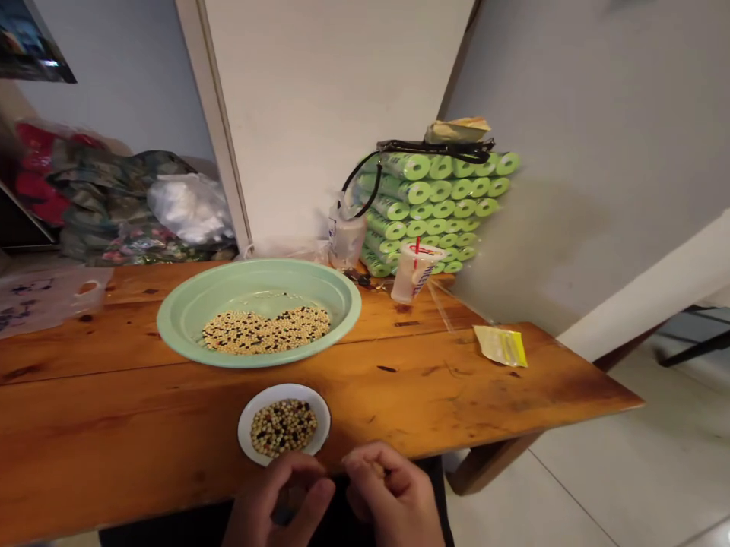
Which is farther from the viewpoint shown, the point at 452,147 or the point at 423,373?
the point at 452,147

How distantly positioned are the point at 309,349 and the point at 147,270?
2.185ft

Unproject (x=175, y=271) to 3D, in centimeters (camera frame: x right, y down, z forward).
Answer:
(-59.7, -0.8, 66.5)

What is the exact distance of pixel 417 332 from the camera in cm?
52.5

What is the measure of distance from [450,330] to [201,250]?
1.139m

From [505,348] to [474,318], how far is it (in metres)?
0.108

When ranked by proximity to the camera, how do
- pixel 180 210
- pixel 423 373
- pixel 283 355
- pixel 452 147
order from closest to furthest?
pixel 283 355
pixel 423 373
pixel 452 147
pixel 180 210

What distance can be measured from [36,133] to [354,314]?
1.964 m

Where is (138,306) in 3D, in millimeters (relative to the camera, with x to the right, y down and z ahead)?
(-528, 101, 474)

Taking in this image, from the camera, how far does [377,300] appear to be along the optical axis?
24.01 inches

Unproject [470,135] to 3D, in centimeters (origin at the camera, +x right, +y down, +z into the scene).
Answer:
(20.2, -36.4, 52.8)

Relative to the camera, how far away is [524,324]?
60.8 cm

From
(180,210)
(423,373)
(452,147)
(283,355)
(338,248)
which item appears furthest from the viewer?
(180,210)

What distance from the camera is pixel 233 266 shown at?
1.651ft

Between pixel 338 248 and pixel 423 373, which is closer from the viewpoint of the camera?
pixel 423 373

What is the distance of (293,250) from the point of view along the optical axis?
681 millimetres

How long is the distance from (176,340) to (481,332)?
56.3cm

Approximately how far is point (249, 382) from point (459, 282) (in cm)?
71.0

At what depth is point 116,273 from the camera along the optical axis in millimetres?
568

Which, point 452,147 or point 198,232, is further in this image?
point 198,232

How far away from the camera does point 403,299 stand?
2.021 feet

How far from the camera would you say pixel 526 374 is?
0.474m

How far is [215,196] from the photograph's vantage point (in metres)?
0.924
